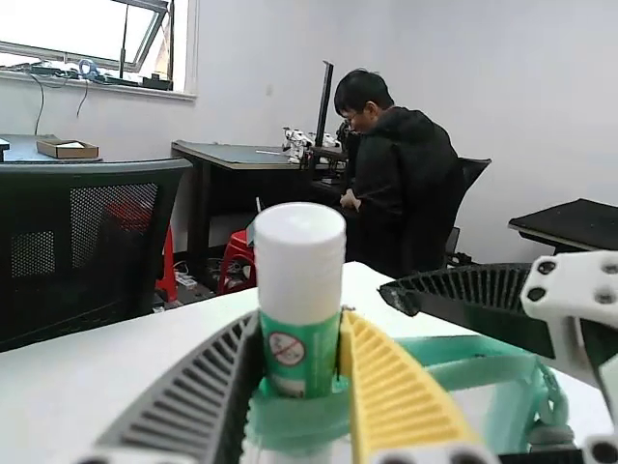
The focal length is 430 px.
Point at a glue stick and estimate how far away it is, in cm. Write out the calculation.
Location: (299, 236)
Opposite edges: (259, 300), (340, 300)
Size in the image = 340 − 259 = 81 px
True size ≈ 2.0 cm
Distance = focal length × true size ÷ size in the image = 430 × 2.0 ÷ 81 = 10.6 cm
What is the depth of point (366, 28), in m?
3.06
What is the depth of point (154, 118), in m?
2.27
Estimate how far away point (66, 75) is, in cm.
197.1
